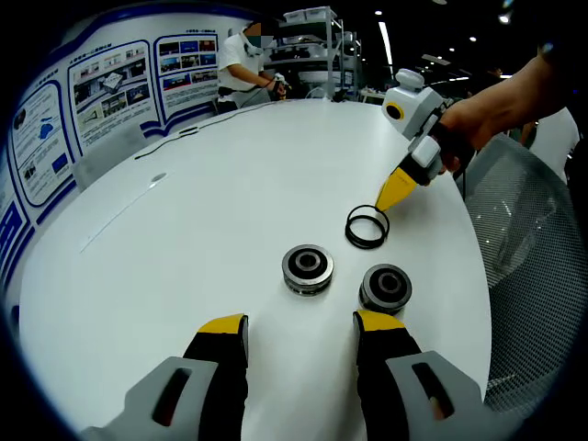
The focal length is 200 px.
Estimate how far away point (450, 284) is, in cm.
14.2
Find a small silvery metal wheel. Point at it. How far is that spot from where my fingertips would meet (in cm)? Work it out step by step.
Where the fingertips would meet: pixel (303, 316), depth: about 11.6 cm
Small silvery metal wheel: pixel (307, 265), depth: about 15.4 cm
Ahead = object depth - fingertip depth = 15.4 - 11.6 = 3.8 cm
Right of the fingertips: about 0.4 cm
Down from the fingertips: about -2.6 cm
Distance = sqrt(ahead^2 + right^2 + down^2) = sqrt(3.8^2 + 0.4^2 + (-2.6)^2) = 4.6 cm
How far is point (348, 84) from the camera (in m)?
2.67
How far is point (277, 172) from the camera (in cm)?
31.8
